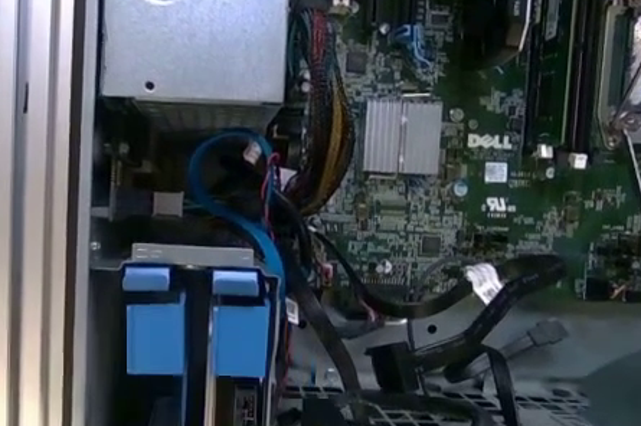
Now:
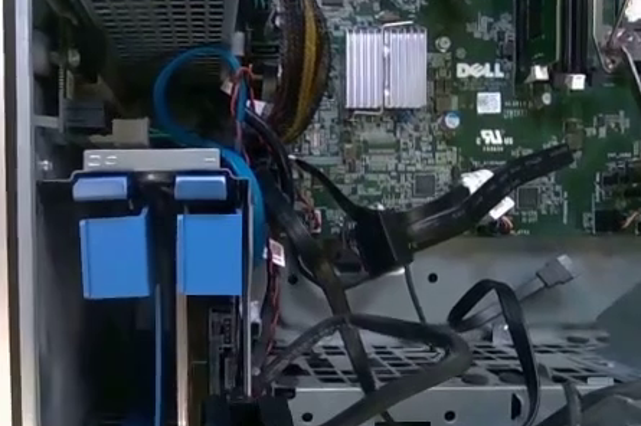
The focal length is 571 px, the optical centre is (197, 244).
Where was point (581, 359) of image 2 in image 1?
[562, 418]
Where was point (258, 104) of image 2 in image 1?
[283, 173]
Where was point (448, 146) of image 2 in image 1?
[455, 210]
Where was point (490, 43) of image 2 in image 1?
[501, 117]
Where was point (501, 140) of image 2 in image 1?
[505, 207]
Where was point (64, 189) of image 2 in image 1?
[112, 273]
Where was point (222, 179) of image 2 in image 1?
[255, 276]
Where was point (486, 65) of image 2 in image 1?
[495, 137]
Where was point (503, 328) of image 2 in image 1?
[492, 382]
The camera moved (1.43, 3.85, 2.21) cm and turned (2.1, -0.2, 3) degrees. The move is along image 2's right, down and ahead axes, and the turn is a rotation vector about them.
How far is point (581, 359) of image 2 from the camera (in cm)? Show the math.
In image 1: (562, 418)
Lens distortion: small
Without the rotation = (562, 418) rotated by (-2.1, 0.2, -3) degrees = (578, 422)
Parallax in y = 422 - 359 = 63 px
Pixels from centre = 422 - 244 = 178 px
Depth = (focal length · move down - pixels from centre · move ahead) / parallax = (571 · 3.85 - 178 · 2.21) / 63 = (2198.35 - 393.38) / 63 = 1804.97 / 63 = 28.7 cm
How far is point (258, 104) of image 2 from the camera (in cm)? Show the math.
In image 1: (283, 173)
Lens distortion: small
Without the rotation = (283, 173) rotated by (-2.1, 0.2, -3) degrees = (281, 190)
Parallax in y = 190 - 104 = 86 px
Pixels from centre = 190 - 244 = -54 px
Depth = (focal length · move down - pixels from centre · move ahead) / parallax = (571 · 3.85 - (-54) · 2.21) / 86 = (2198.35 - (-119.34)) / 86 = 2317.69 / 86 = 26.9 cm
